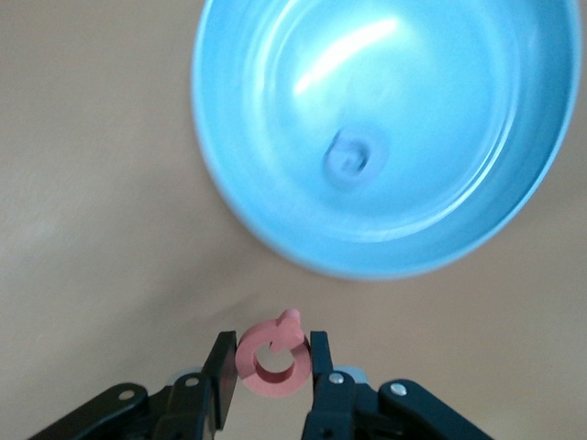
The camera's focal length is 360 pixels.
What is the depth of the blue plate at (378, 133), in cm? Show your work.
Physical span ≈ 19.1 cm
Edges: (200, 139), (562, 139)
Span in the image = 562 - 200 = 362 px
Depth = focal length × physical span / span in the image = 360 × 19.1 / 362 = 19.0 cm
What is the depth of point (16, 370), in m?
0.23
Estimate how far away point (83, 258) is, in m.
0.21
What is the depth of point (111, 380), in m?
0.23
